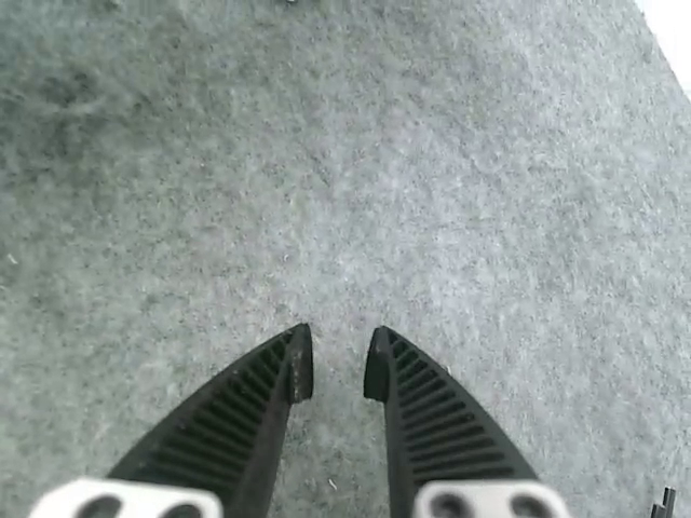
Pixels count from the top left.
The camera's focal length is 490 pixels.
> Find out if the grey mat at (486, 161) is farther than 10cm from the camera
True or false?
true
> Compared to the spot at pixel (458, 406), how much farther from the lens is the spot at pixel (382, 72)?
roughly 12.2cm
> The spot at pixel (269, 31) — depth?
roughly 19.5cm
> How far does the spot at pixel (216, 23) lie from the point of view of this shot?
roughly 18.4cm
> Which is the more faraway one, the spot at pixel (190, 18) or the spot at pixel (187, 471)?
the spot at pixel (190, 18)
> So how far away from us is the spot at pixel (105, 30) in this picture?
roughly 16.3cm
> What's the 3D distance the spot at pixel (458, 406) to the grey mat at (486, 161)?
roughly 16.8cm
